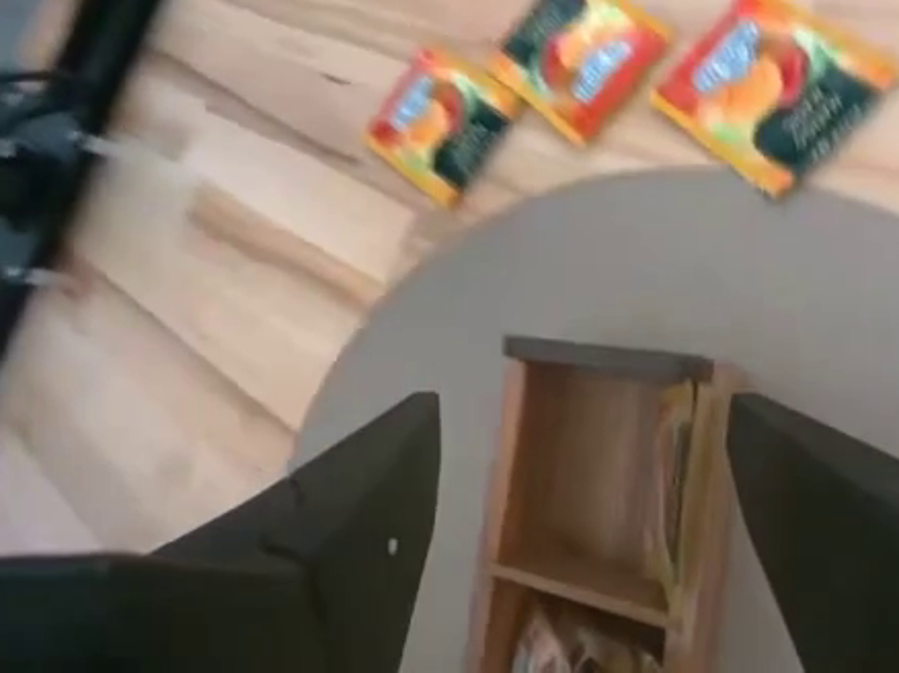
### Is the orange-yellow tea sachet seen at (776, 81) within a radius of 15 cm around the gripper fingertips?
no

